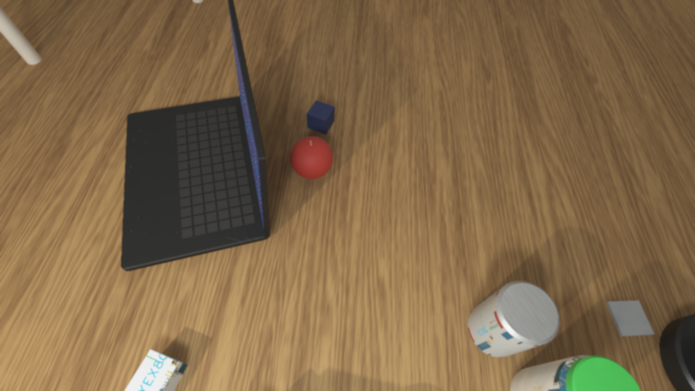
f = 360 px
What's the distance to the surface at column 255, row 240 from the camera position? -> 22.0 inches
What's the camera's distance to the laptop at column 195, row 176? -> 24.1 inches
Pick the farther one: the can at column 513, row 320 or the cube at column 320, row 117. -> the cube
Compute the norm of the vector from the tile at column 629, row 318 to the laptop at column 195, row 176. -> 27.9 inches
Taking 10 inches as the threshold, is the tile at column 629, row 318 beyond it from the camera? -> yes
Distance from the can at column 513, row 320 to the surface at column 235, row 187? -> 17.8 inches
